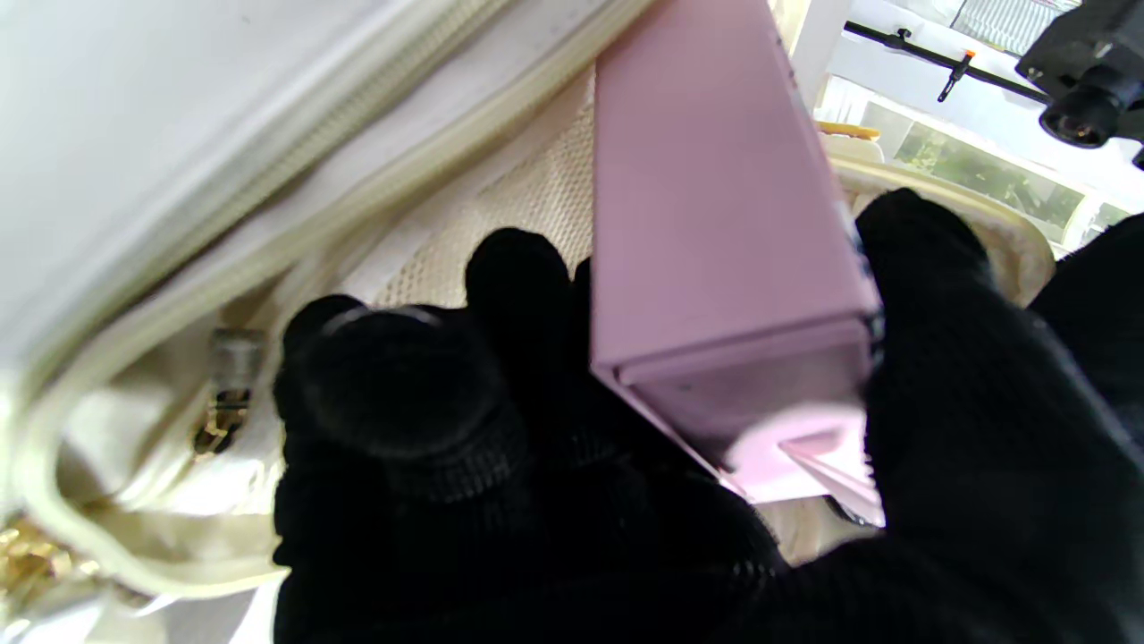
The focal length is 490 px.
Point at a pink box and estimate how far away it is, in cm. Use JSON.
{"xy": [736, 307], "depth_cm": 6.8}
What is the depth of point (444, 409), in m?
0.060
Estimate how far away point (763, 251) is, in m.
0.072
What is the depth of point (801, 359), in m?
0.067
